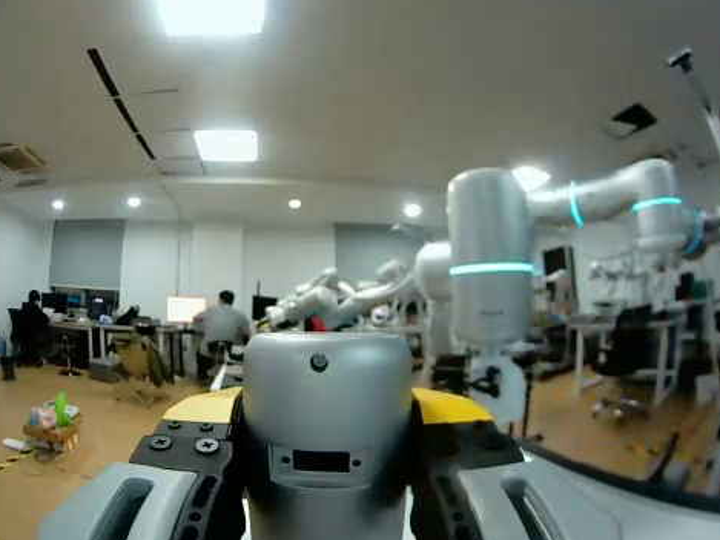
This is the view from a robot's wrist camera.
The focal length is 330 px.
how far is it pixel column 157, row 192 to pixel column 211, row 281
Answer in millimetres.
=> 1493 mm.
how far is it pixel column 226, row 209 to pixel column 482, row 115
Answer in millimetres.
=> 3586 mm.
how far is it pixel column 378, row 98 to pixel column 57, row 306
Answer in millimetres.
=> 5425 mm.
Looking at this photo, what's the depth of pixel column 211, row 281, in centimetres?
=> 433.0 cm.
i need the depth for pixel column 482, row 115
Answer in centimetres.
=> 251.7 cm.
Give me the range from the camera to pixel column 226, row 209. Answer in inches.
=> 171.6 in.
